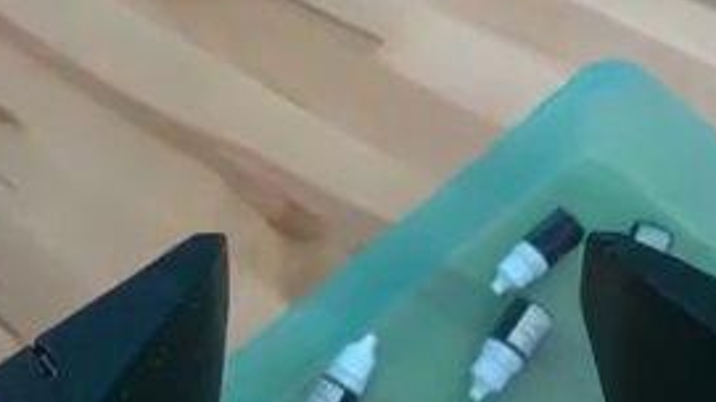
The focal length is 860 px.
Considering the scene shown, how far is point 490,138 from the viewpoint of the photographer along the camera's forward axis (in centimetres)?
43.5

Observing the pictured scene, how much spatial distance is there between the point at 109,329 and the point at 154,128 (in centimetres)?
39.3

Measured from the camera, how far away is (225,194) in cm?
43.7

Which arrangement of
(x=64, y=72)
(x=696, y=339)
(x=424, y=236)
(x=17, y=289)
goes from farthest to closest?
1. (x=64, y=72)
2. (x=17, y=289)
3. (x=424, y=236)
4. (x=696, y=339)

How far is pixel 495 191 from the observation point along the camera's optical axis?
0.40 m

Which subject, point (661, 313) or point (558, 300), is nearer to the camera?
point (661, 313)

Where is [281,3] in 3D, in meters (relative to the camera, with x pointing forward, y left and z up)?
(0.483, 0.044, 0.112)

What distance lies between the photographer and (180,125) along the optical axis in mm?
457

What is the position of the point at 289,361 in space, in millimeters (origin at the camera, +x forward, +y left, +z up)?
(382, 30, -69)

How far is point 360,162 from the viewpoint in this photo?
43.8 cm

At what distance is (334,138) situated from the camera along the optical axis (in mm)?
444

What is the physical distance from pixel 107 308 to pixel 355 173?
354 mm

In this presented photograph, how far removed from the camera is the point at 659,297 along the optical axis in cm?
9.2

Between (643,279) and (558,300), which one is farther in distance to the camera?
(558,300)

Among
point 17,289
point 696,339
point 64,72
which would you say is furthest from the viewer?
point 64,72

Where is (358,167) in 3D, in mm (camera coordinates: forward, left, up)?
(437, 0, 17)

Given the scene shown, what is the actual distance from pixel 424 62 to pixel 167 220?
0.516ft

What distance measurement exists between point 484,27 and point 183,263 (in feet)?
1.28

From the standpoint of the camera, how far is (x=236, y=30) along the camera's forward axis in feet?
1.57

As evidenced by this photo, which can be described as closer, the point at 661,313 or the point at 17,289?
the point at 661,313

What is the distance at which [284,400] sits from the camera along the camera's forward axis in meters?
0.39

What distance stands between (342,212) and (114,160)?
4.97 inches

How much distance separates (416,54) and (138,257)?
179 millimetres
